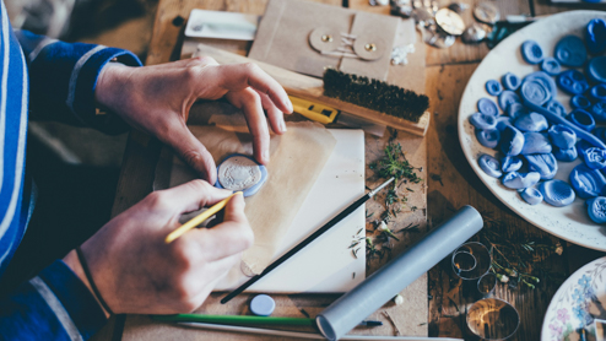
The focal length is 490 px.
What's the minimum gripper opening that fits around the yellow pencil? Reply in plain English.
About 0.006 m across.
Which sits further from the lens, the yellow pencil or the wooden brush handle? Reply in plain English.
That's the wooden brush handle.
The wooden brush handle — how long is it? Reply in plain English.
Looks like 0.263 m.
